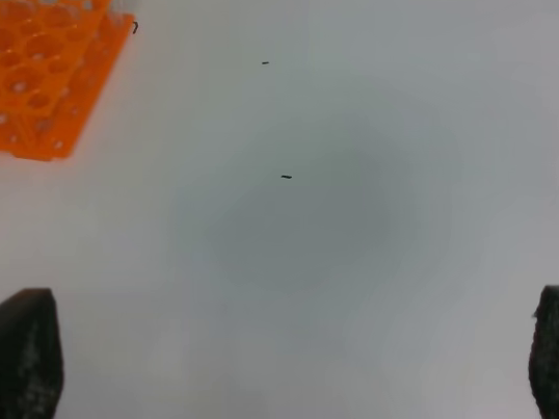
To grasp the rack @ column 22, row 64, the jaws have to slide left.
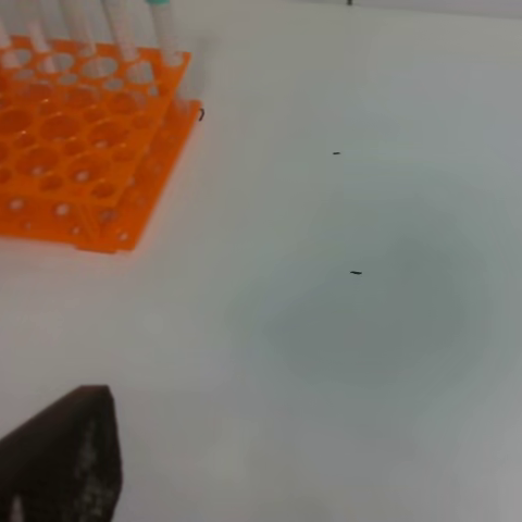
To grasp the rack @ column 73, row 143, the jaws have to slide left.
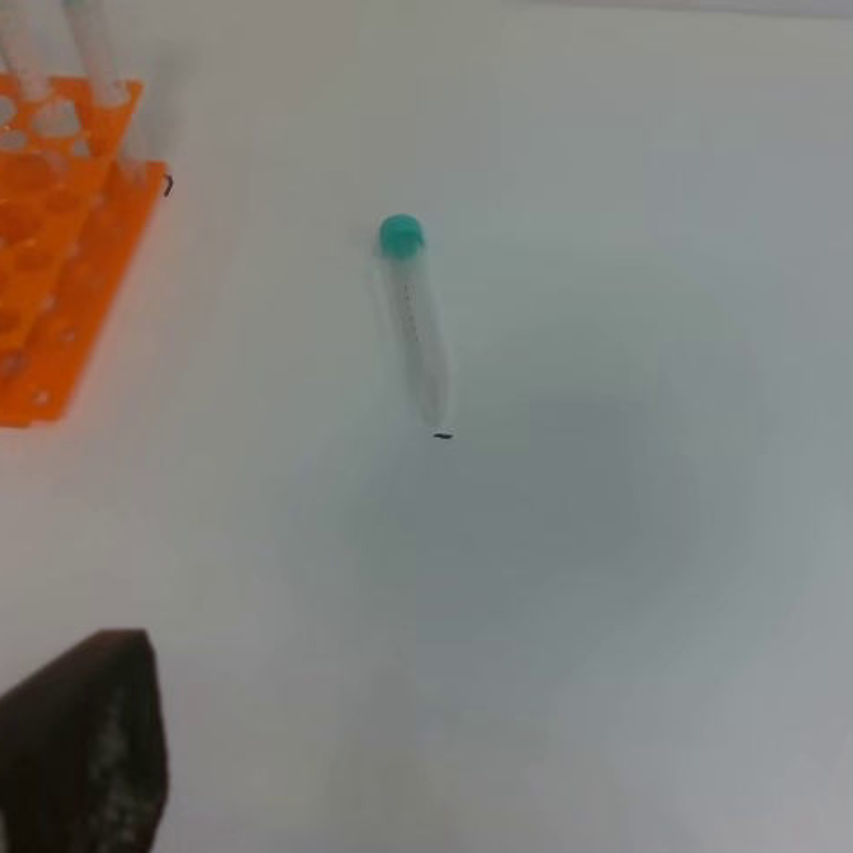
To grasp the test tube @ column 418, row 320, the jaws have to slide left.
